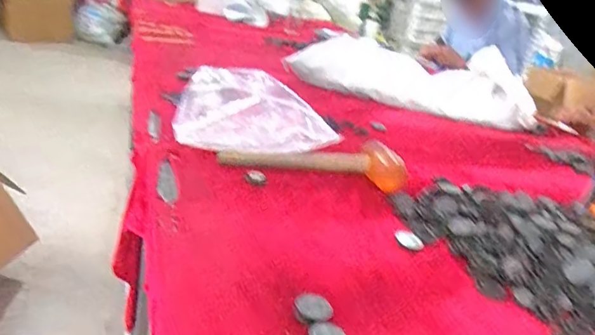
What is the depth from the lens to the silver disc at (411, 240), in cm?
63.4
